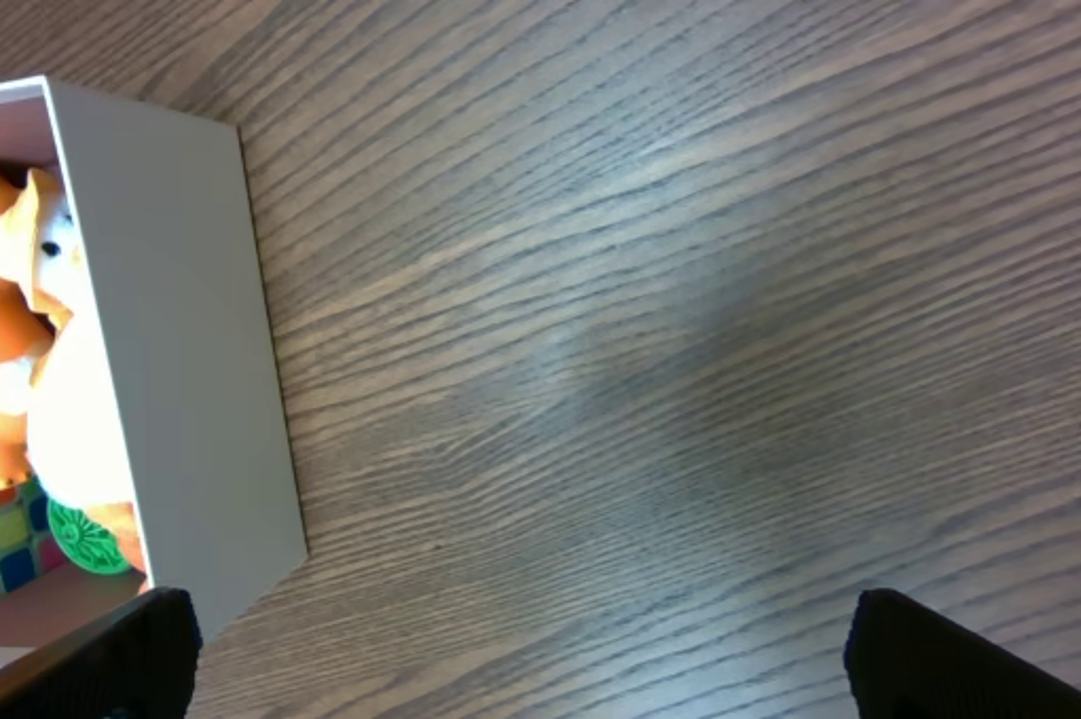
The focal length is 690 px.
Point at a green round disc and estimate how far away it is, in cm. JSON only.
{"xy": [87, 542], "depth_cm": 30.2}
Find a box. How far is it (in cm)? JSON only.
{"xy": [149, 159], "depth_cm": 23.3}
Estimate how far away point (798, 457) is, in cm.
25.5
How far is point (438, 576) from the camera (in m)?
0.30
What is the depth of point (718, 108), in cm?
24.0
